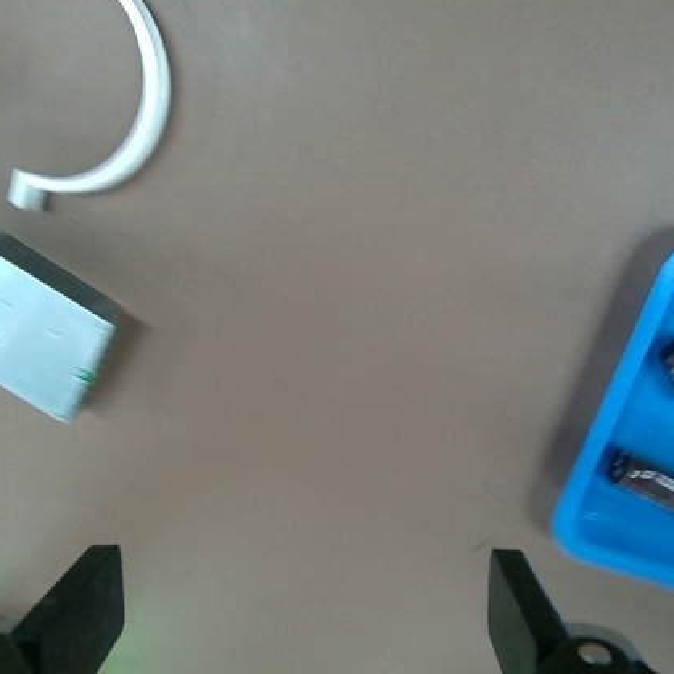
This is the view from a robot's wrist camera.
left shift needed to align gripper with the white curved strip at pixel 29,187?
Yes.
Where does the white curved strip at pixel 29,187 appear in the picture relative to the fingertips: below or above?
The white curved strip at pixel 29,187 appears above the fingertips in the picture.
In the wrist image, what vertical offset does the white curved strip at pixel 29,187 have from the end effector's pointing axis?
Nudge it 15.3 cm up.
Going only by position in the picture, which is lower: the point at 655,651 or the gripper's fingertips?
In the picture, the point at 655,651 appears lower than the gripper's fingertips.
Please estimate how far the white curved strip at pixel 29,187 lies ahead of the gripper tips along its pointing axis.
About 30.4 cm.
